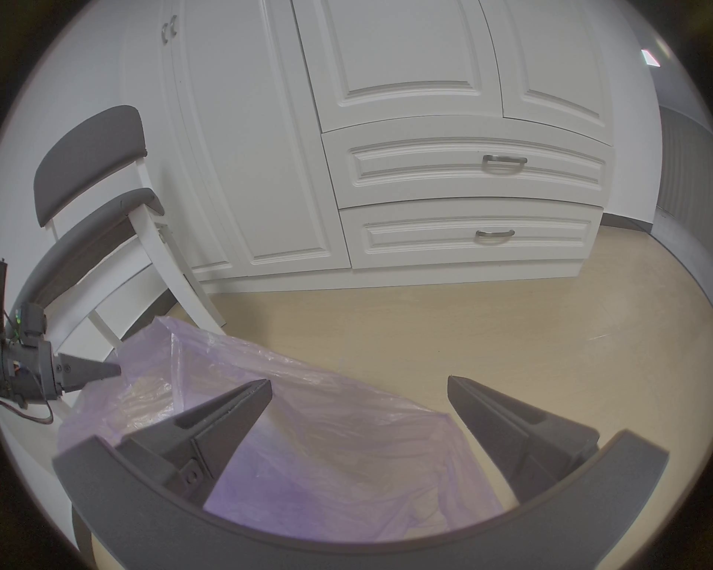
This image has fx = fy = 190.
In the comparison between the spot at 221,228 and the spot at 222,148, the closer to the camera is the spot at 222,148.
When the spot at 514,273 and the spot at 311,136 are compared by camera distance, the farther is the spot at 514,273.
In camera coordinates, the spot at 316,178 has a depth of 42cm.
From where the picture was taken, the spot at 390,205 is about 44cm away.
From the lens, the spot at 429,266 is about 53cm away.
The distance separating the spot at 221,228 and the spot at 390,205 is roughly 54cm.
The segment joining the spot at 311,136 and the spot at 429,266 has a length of 45cm.
